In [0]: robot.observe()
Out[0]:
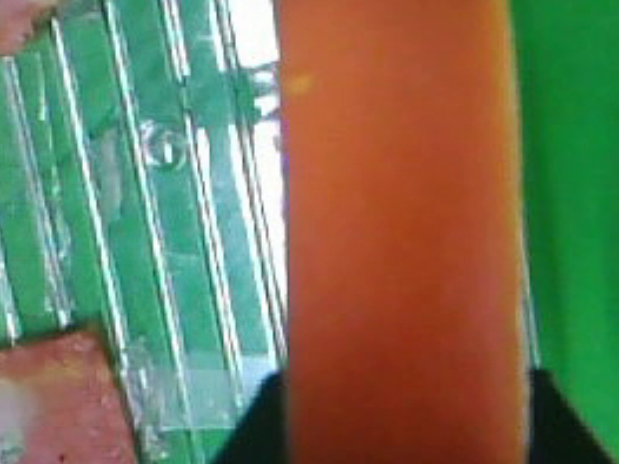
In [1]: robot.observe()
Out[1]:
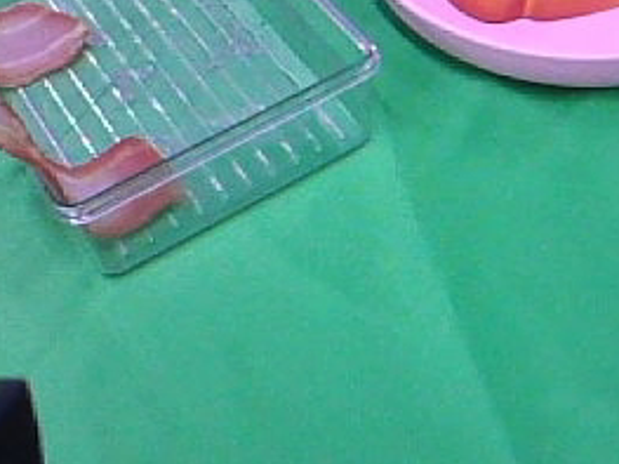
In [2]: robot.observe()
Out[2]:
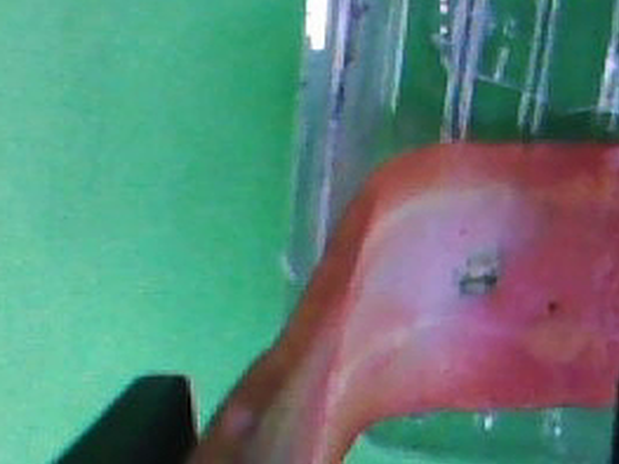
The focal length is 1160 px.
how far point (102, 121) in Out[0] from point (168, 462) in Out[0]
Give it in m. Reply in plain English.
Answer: 0.075 meters
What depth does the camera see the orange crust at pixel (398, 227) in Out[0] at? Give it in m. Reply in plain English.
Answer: Depth: 0.084 meters.
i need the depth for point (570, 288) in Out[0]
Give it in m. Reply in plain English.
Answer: I'd say 0.236 meters.
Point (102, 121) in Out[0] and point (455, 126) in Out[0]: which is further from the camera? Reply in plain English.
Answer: I'd go with point (102, 121) in Out[0].
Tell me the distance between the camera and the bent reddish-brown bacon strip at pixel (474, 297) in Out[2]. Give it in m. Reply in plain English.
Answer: About 0.175 meters from the camera.
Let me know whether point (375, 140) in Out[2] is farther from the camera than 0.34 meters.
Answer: No
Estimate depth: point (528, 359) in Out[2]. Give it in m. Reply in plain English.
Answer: 0.178 meters.
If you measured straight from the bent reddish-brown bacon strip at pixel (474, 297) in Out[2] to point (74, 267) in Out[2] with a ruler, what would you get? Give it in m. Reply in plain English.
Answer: 0.064 meters or so.
